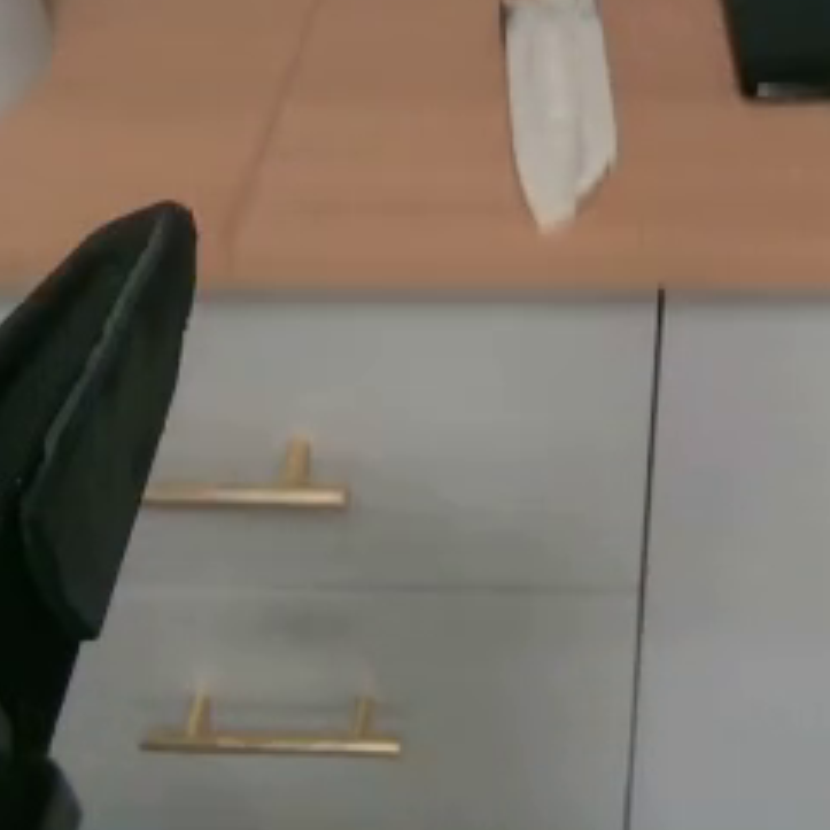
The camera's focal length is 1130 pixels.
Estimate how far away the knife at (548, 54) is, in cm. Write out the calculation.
Physical span ≈ 4.1 cm
Edges: (503, 59), (602, 50)
Span in the image = sqrt((602 - 503)^2 + (59 - 50)^2) = 99 px
Distance = focal length * physical span / span in the image = 1130 * 4.1 / 99 = 46.8 cm
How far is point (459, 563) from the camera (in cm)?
59.3
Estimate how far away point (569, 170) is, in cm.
40.1
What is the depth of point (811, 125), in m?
0.428
